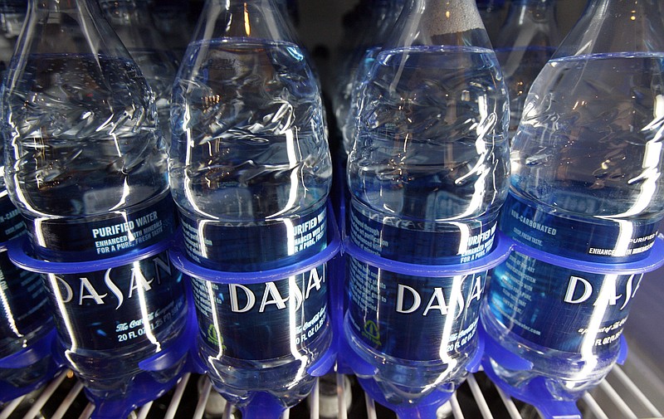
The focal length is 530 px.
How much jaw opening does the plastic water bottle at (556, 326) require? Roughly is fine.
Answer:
72 mm
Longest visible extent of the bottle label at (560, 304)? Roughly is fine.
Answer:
67 mm
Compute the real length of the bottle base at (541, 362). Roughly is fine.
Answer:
60 mm
